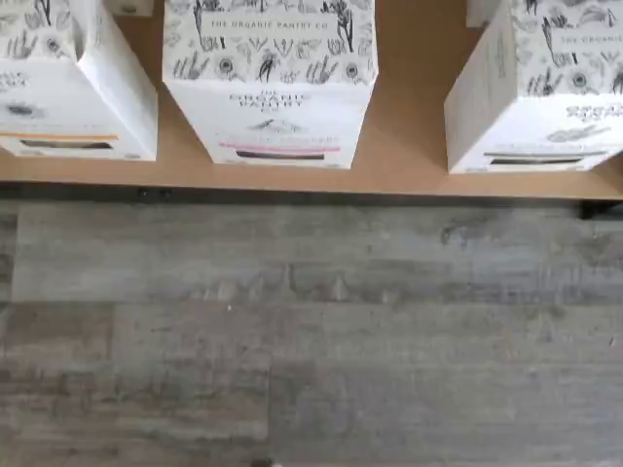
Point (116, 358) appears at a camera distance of 55 centimetres.
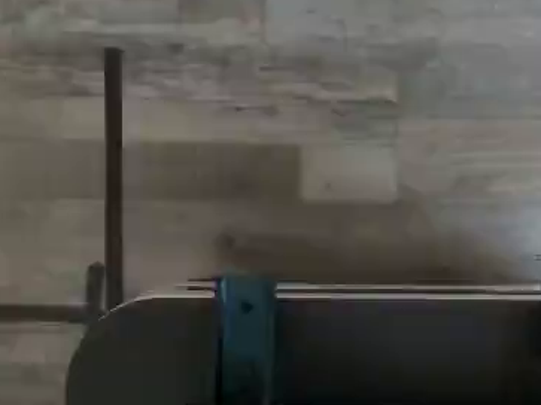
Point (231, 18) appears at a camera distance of 100 centimetres.
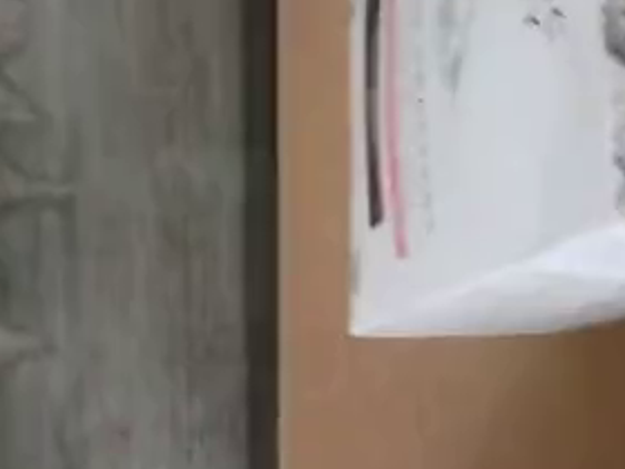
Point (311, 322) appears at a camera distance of 38 centimetres.
